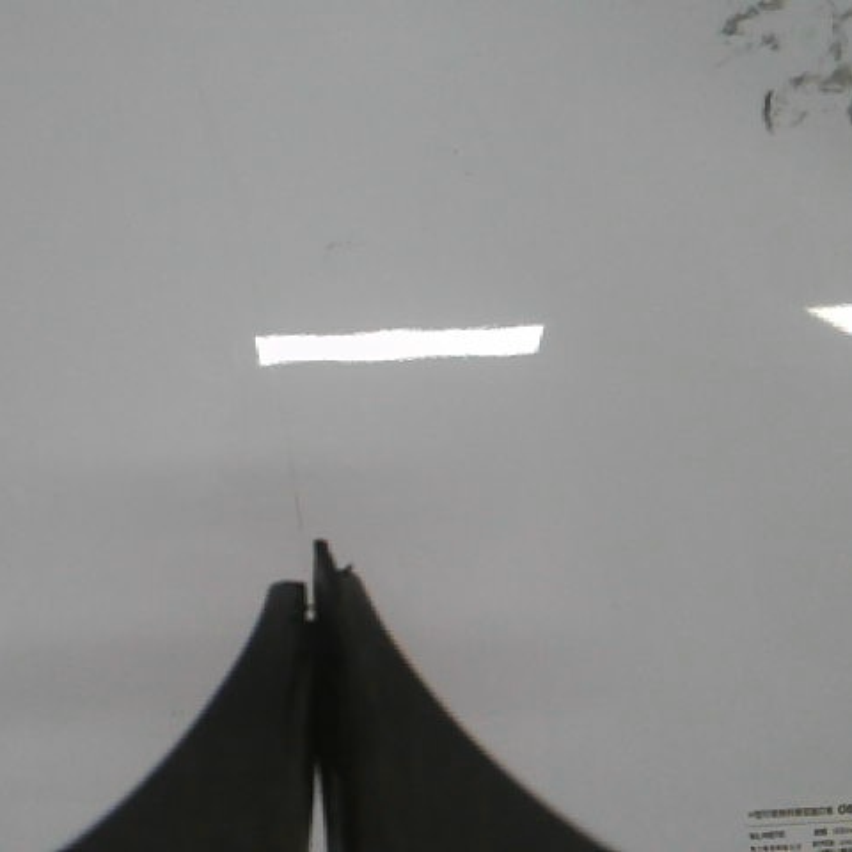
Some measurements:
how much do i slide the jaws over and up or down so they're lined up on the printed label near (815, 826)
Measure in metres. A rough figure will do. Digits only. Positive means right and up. [+0.17, -0.16]
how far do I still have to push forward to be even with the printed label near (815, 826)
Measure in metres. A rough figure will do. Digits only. 0.13
